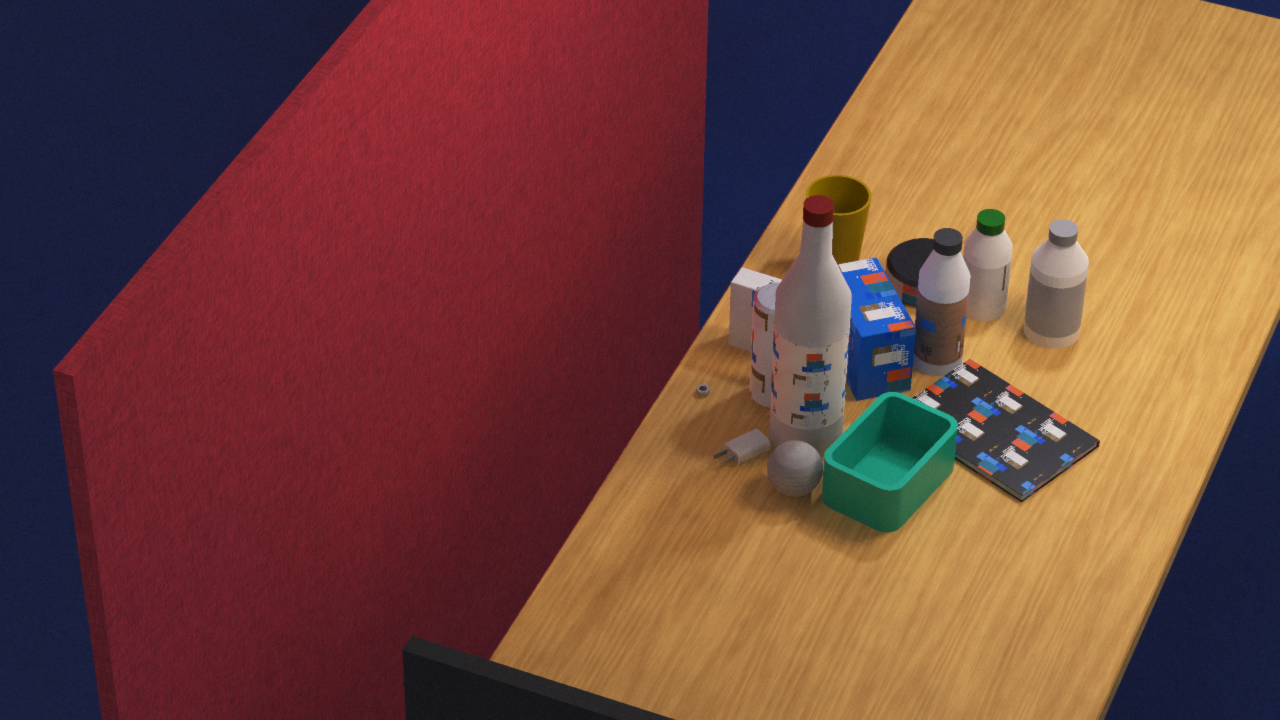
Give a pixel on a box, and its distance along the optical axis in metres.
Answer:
[877, 333], 3.430 metres

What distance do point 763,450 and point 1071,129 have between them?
2.210 feet

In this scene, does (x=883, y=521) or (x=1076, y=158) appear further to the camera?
(x=1076, y=158)

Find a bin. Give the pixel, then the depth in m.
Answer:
(889, 461), 3.409 m

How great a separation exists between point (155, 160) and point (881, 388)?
2.051 meters

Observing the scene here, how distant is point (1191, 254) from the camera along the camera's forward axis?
12.054 ft

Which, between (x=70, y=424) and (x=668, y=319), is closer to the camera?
(x=70, y=424)

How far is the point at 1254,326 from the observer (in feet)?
11.751

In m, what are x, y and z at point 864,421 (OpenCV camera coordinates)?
(0.228, 0.062, 3.377)

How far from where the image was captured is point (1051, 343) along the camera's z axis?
11.635 ft

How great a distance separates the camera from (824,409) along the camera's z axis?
3.376m

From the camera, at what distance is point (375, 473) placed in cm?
369.7

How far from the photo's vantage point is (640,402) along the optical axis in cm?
456.4

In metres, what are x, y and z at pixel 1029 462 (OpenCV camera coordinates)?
(0.398, 0.105, 3.400)

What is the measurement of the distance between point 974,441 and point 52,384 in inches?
72.55

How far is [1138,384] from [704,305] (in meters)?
1.532

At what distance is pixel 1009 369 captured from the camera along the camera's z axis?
138.76 inches

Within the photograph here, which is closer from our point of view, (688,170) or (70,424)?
(70,424)

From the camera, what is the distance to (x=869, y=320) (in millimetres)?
3445
